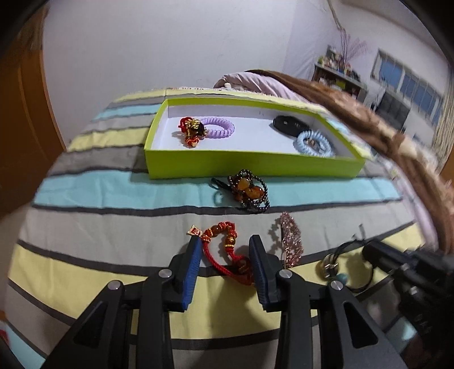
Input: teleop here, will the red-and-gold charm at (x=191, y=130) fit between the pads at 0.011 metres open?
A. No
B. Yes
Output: A. No
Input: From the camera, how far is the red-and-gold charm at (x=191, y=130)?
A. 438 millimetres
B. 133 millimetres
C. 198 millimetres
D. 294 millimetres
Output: C. 198 millimetres
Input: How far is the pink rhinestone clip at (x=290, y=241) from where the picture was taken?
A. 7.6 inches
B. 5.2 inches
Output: B. 5.2 inches
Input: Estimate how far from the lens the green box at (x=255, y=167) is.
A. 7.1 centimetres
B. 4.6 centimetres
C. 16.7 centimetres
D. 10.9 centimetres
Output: C. 16.7 centimetres
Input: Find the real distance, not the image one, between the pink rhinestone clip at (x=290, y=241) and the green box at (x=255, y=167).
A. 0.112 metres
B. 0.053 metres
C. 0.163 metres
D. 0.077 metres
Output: D. 0.077 metres
